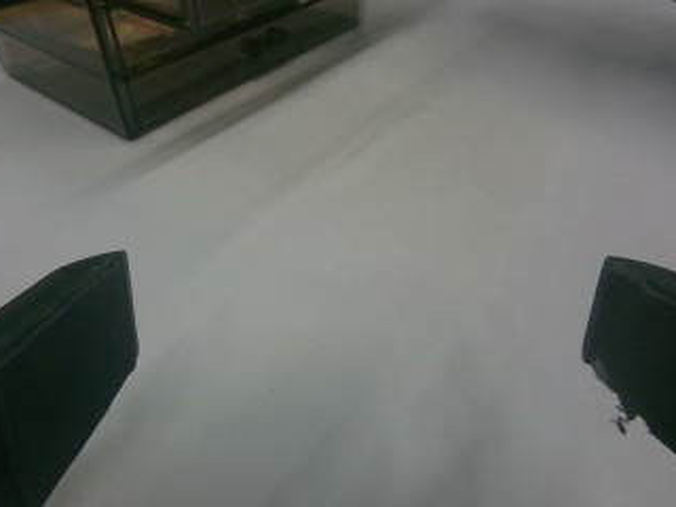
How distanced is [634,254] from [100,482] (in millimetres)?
224

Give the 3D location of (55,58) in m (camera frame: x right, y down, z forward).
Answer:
(-0.151, -0.105, 0.235)

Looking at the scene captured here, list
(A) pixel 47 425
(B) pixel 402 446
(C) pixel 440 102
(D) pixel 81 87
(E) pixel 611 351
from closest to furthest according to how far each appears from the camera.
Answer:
1. (A) pixel 47 425
2. (E) pixel 611 351
3. (B) pixel 402 446
4. (D) pixel 81 87
5. (C) pixel 440 102

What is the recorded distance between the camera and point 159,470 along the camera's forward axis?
5.09 inches

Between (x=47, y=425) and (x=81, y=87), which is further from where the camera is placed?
(x=81, y=87)

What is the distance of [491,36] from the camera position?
0.379 meters

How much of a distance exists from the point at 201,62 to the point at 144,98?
43mm

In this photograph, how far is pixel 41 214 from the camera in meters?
0.199

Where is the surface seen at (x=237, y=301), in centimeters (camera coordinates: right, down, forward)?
(-3.9, 1.8, 17.4)

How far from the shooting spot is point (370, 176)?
0.772 ft

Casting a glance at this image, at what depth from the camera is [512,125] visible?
0.281 m

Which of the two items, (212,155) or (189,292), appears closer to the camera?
(189,292)

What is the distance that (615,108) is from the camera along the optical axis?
305mm

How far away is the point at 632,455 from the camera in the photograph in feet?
0.473

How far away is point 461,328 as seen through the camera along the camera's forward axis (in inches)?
6.79

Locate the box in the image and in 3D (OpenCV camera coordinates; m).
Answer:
(165, 51), at (-0.091, -0.107, 0.237)

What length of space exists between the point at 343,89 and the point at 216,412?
22.7 centimetres

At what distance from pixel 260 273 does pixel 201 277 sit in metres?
0.024
